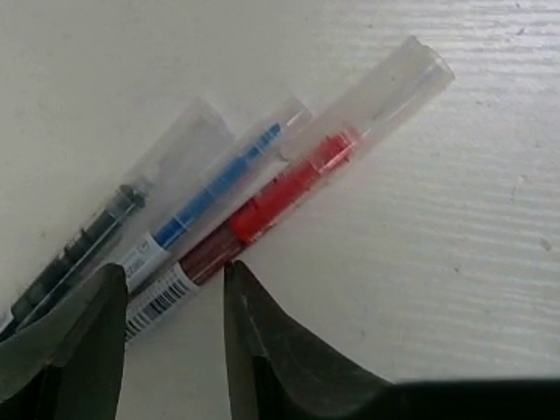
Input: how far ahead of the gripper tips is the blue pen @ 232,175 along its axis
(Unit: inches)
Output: ~1.2 in
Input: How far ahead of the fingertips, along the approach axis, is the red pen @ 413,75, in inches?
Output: ~1.6 in
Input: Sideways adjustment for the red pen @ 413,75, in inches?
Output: Right 2.3 in
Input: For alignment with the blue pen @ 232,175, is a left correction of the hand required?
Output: No
